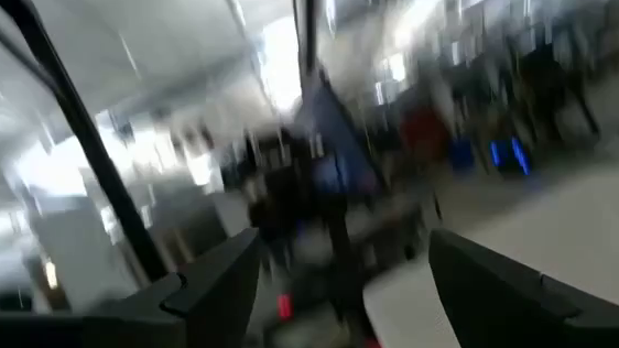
**Question:** Give me the difference in range between the spot at (275, 15) and the spot at (425, 279), the first being farther.
**Answer:** 252 cm.

**Question:** How far back from the lens is the spot at (74, 290)?
**Answer:** 364 cm.

**Question:** how far apart the spot at (425, 279) and the spot at (9, 283)
**Answer:** 452 cm.

**Question:** which of the spot at (131, 162) and the spot at (26, 84) does the camera see from farther away
**Answer:** The spot at (131, 162).

**Question:** Work out how far the spot at (9, 283) is from the camera's viewpoint.
**Answer:** 356 cm.

**Question:** Say the depth of the spot at (414, 111).
**Answer:** 446 cm.

